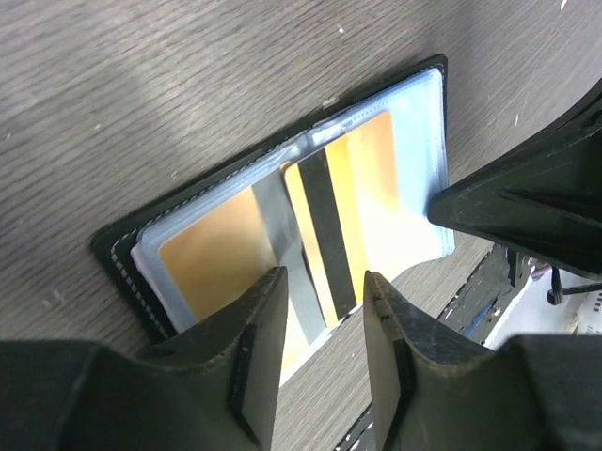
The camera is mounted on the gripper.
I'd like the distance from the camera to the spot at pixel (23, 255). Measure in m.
Estimated at 0.101m.

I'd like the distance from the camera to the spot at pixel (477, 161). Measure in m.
Estimated at 0.249m.

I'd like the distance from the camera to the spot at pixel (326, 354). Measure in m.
Estimated at 0.205m.

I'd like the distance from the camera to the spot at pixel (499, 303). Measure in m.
Estimated at 0.366m.

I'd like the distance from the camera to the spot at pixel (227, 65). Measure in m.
Estimated at 0.119m.

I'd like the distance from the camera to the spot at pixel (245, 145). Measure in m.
Estimated at 0.132m.

